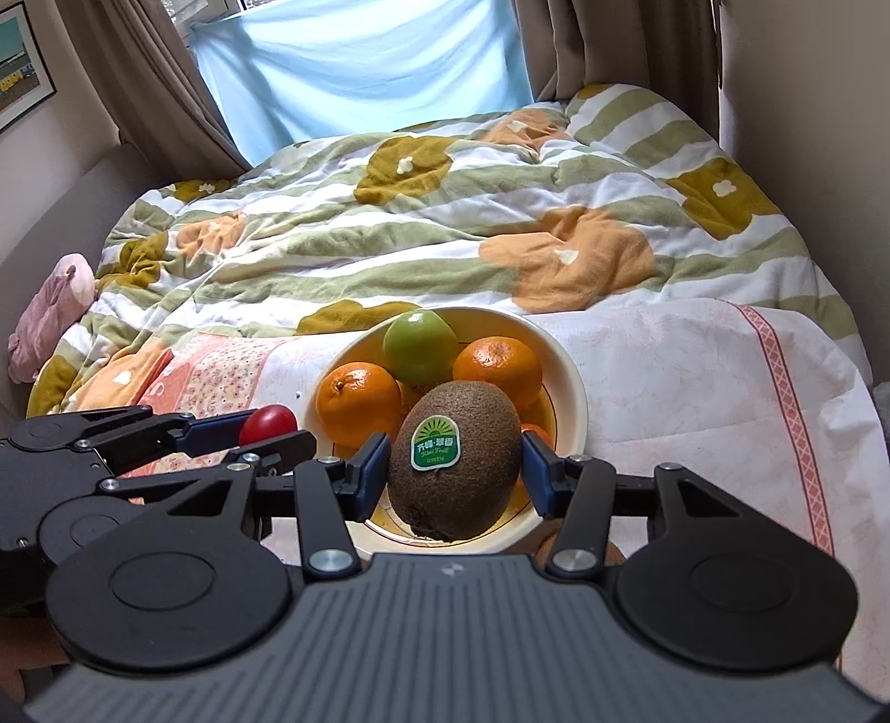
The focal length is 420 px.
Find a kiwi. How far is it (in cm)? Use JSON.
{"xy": [454, 459], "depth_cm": 11.8}
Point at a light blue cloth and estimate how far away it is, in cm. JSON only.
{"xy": [362, 67], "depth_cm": 117.8}
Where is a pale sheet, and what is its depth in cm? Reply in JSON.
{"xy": [696, 390], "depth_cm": 26.0}
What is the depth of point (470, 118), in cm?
110.4
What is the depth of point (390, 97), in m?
1.255
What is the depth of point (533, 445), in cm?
12.0
